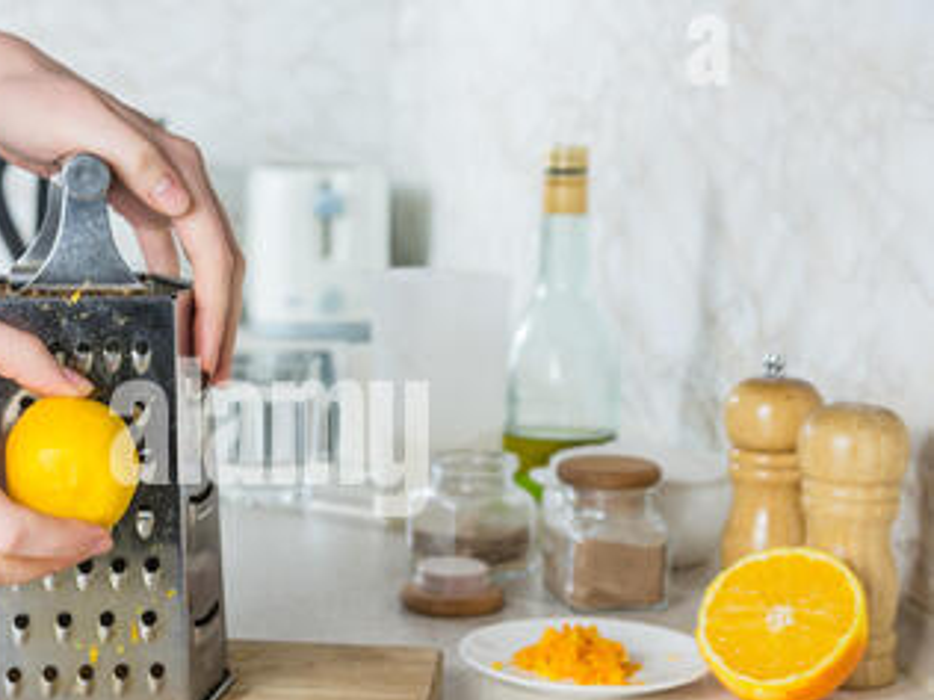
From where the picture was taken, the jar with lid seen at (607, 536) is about 1229 mm away.
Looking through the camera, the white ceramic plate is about 1165 mm away.
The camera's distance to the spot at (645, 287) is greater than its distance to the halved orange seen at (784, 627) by 386 mm.
